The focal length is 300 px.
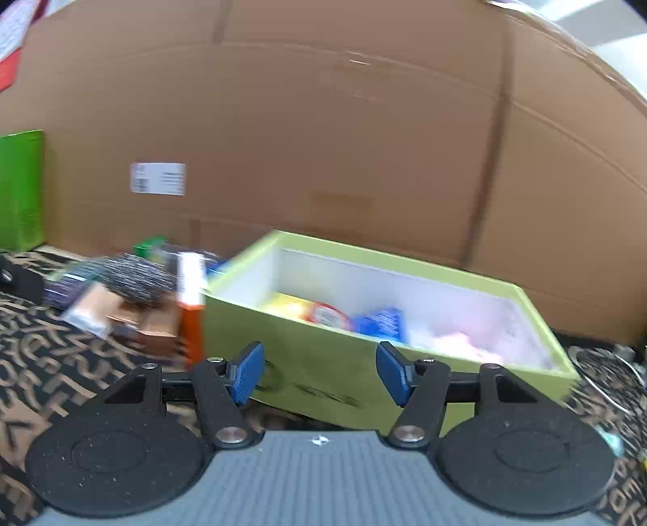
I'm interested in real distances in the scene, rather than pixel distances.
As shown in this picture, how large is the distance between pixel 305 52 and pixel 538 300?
1.537 feet

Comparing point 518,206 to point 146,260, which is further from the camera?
point 518,206

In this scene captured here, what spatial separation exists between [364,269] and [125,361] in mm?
282

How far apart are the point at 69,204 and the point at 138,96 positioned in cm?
21.9

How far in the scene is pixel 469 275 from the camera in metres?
0.330

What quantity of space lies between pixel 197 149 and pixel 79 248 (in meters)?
0.285

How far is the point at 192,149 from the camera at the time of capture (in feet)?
1.058

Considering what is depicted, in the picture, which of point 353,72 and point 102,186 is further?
point 102,186

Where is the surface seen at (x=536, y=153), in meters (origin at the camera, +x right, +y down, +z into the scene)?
(0.281, -0.159, 0.298)

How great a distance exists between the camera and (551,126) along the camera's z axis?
27.8cm

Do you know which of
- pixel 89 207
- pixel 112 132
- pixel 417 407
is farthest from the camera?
pixel 89 207

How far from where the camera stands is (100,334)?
0.249 metres

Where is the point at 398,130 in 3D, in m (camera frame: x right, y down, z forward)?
(0.086, -0.165, 0.308)

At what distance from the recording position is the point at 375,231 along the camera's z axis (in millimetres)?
357

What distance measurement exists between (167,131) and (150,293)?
0.208 m

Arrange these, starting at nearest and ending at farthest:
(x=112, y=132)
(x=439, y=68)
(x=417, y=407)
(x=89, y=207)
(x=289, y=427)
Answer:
(x=417, y=407) < (x=289, y=427) < (x=439, y=68) < (x=112, y=132) < (x=89, y=207)

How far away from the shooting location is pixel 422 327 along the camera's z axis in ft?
1.144

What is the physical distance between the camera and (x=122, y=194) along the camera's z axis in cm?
34.5

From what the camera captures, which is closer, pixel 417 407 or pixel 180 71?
pixel 417 407

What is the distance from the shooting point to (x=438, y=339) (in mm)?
339

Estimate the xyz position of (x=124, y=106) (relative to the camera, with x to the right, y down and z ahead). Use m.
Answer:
(-0.271, -0.231, 0.295)

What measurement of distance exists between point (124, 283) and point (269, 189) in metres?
0.195

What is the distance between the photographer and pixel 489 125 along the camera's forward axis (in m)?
0.293
